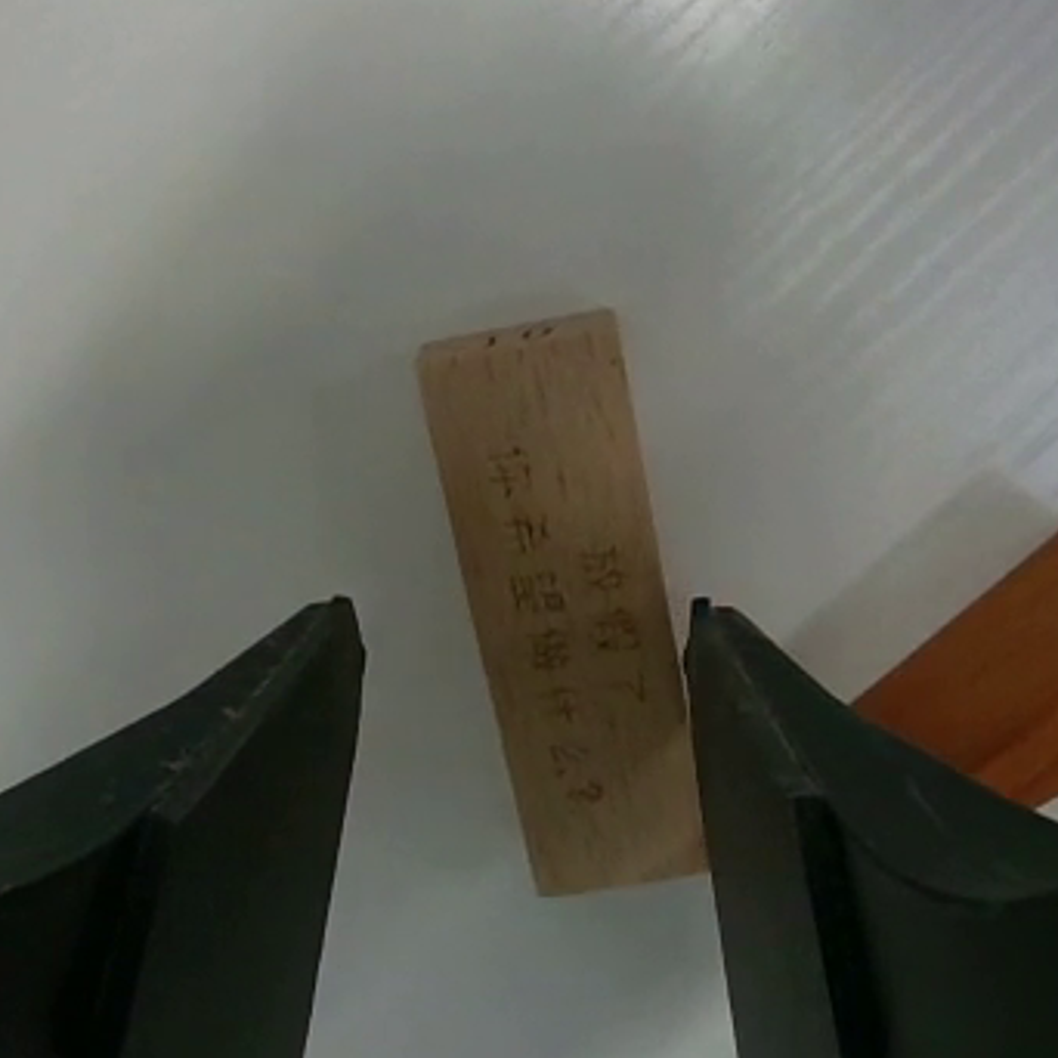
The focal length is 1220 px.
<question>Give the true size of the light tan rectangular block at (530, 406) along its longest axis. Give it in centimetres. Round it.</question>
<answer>About 8 cm.</answer>
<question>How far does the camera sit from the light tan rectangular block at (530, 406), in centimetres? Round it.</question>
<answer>About 15 cm.</answer>
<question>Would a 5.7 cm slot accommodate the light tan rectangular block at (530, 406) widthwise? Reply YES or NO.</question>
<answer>YES.</answer>
